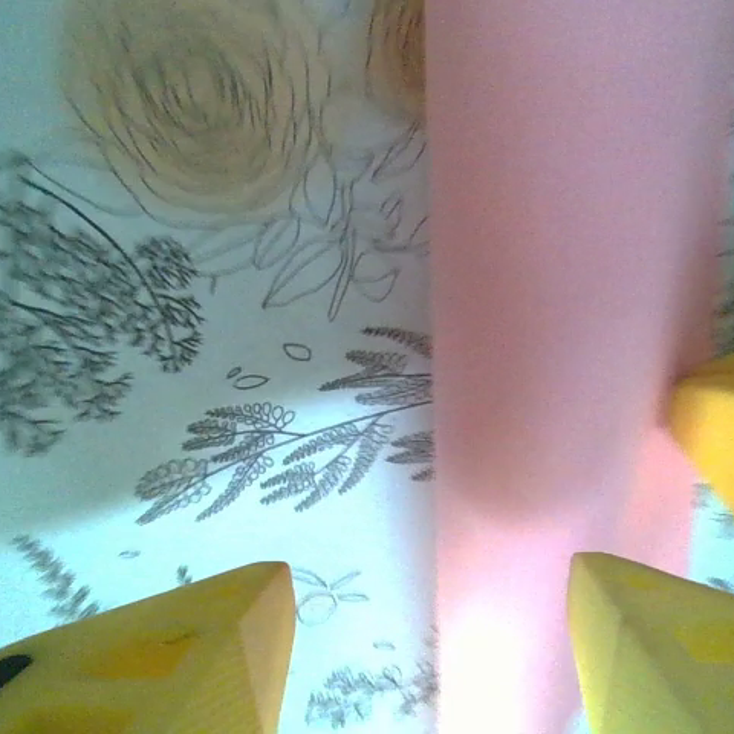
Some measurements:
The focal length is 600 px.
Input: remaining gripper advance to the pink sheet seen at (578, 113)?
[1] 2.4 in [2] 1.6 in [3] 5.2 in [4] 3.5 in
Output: [1] 2.4 in
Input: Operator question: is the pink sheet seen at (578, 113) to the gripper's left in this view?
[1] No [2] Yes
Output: [1] No
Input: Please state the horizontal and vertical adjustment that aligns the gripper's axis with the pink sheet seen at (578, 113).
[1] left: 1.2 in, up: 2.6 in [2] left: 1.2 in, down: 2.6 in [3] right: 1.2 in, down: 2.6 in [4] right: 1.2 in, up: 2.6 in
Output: [4] right: 1.2 in, up: 2.6 in
